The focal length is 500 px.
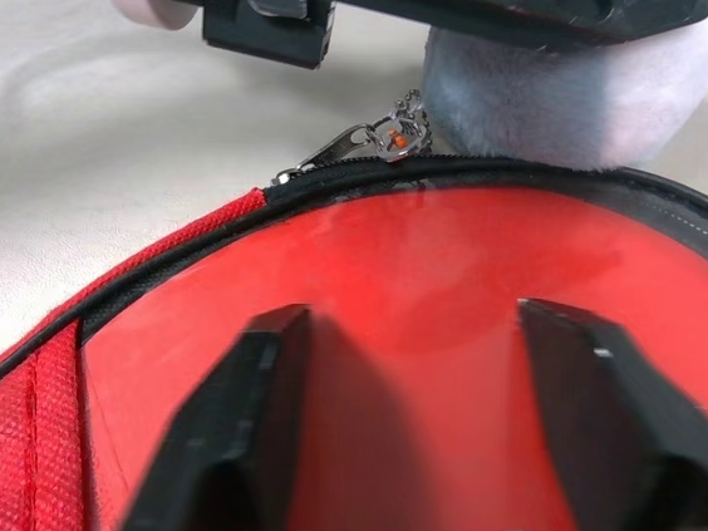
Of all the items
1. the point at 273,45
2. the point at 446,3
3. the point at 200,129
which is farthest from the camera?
the point at 200,129

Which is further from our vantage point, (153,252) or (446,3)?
(153,252)

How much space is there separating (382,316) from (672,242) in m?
0.074

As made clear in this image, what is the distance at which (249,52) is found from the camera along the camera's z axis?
0.367 feet

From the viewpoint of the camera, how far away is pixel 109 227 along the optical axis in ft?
0.443

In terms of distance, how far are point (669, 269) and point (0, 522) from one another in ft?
0.475

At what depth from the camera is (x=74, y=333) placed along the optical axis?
0.103m

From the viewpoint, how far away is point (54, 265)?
0.422 ft

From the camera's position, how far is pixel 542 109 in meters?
0.115

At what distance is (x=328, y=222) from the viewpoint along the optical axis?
0.399ft

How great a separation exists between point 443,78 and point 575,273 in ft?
0.190

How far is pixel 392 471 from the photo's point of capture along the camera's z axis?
0.302 ft

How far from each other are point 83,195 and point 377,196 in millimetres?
85

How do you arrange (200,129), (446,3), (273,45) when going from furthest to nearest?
(200,129)
(273,45)
(446,3)

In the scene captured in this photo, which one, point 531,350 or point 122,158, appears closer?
point 531,350

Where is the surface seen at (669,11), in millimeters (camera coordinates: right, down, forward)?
(56, -45, 87)

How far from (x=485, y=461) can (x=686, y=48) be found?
91 millimetres

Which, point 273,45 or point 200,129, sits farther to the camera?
point 200,129

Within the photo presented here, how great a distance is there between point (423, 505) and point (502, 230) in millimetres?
65

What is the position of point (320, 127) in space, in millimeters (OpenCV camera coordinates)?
(-10, -42, 153)

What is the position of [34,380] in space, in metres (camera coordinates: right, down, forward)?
(-0.064, 0.023, 0.099)

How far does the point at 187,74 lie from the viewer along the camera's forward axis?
0.555 ft

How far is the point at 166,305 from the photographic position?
0.356 ft
